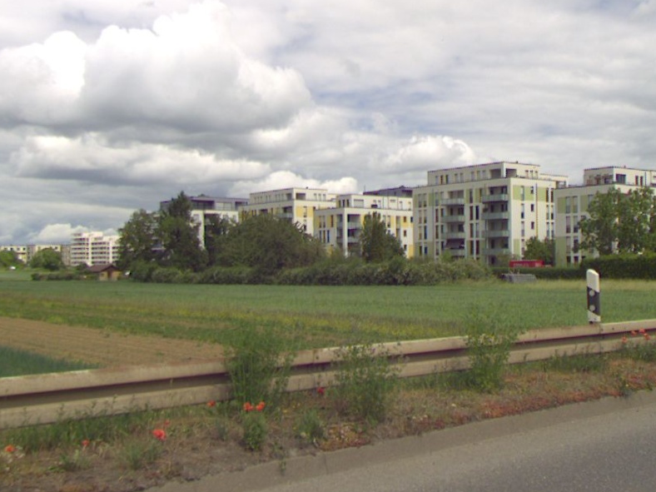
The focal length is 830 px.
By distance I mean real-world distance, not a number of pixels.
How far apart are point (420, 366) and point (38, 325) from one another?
34.2 m

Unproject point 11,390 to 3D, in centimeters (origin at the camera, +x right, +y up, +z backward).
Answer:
(-735, -321, -1907)

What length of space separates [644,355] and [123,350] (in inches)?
818

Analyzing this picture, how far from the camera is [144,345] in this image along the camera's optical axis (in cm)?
2823

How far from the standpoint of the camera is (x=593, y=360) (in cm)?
847

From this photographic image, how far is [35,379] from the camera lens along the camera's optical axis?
61.6ft

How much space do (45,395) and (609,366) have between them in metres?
11.0

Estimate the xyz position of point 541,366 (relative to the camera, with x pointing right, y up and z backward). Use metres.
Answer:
(2.10, -1.15, -8.21)

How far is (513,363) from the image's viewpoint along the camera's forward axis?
26.8ft

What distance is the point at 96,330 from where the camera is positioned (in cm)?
3520

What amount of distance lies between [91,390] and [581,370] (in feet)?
36.6

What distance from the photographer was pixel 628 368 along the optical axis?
848 centimetres

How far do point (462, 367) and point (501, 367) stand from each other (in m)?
0.46

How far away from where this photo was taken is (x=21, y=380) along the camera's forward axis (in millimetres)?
19666

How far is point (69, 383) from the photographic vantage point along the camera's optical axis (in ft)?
60.6

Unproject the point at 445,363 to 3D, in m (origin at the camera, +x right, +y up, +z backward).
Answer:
(1.04, -1.01, -7.38)

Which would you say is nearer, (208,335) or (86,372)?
(86,372)

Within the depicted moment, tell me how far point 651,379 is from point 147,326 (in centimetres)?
3033

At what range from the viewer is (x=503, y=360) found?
7728 mm
